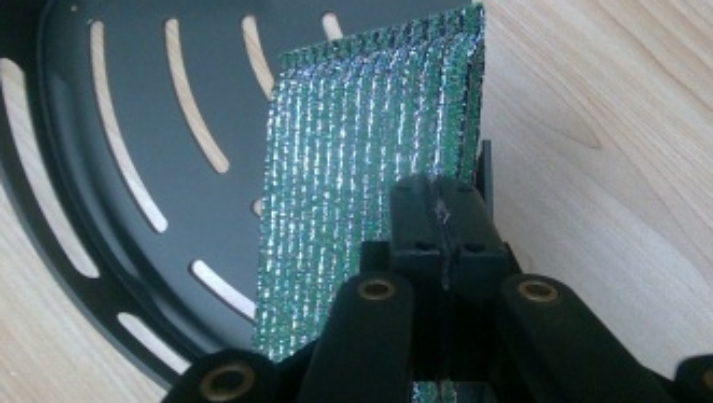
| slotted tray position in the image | (65, 154) |
